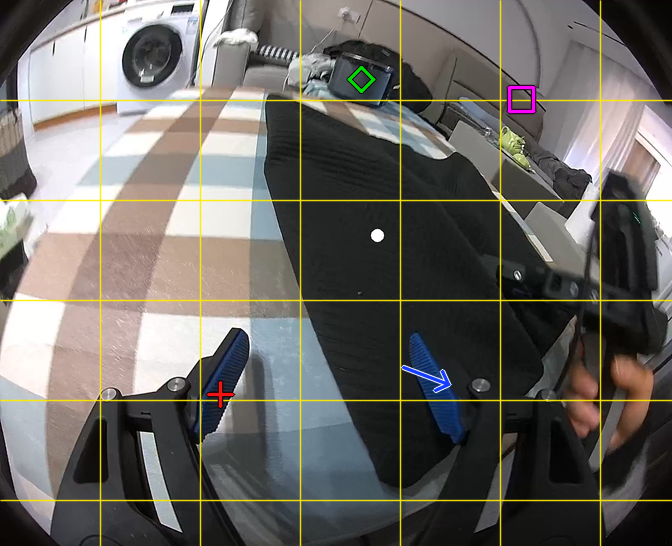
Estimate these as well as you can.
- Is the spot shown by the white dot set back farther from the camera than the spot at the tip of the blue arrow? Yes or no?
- yes
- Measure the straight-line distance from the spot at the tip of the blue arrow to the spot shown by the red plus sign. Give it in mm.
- 82 millimeters
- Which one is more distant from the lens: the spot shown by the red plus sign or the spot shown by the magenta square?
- the spot shown by the magenta square
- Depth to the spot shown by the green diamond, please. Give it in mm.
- 1051 millimeters
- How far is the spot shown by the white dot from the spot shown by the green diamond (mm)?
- 1219 millimeters
